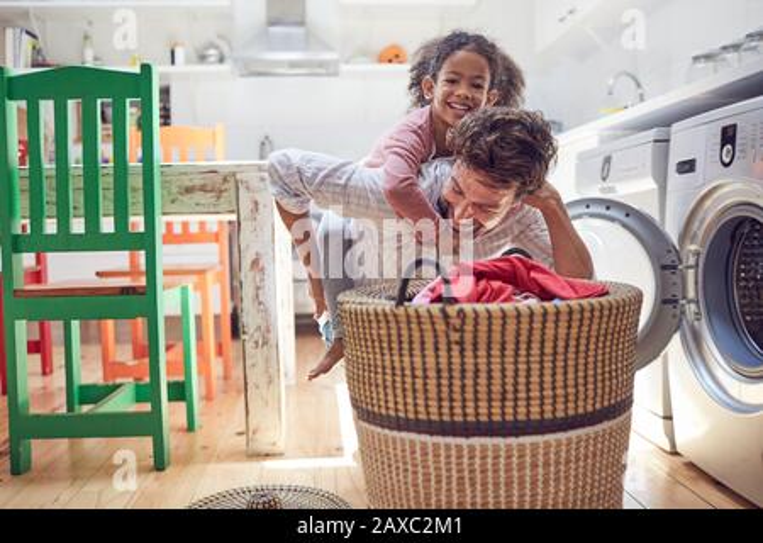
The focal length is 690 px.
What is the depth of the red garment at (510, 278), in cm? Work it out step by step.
Endpoints: (412, 299), (608, 289)
True size ≈ 31.2 cm
Size in the image = √((608 − 412)² + (299 − 289)²) = 196 px
Distance from the camera = focal length × true size ÷ size in the image = 690 × 31.2 ÷ 196 = 109.8 cm
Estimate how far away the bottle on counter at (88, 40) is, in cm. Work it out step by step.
Endpoints: (88, 20), (88, 64)
True size ≈ 27.1 cm
Size in the image = 64 − 20 = 44 px
Distance from the camera = focal length × true size ÷ size in the image = 690 × 27.1 ÷ 44 = 425.0 cm
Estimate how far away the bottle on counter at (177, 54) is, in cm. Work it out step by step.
Endpoints: (177, 42), (177, 66)
True size ≈ 14.1 cm
Size in the image = 66 − 42 = 24 px
Distance from the camera = focal length × true size ÷ size in the image = 690 × 14.1 ÷ 24 = 405.4 cm
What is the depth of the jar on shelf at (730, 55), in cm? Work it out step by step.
Endpoints: (713, 52), (742, 52)
True size ≈ 8.8 cm
Size in the image = 742 − 713 = 29 px
Distance from the camera = focal length × true size ÷ size in the image = 690 × 8.8 ÷ 29 = 209.4 cm
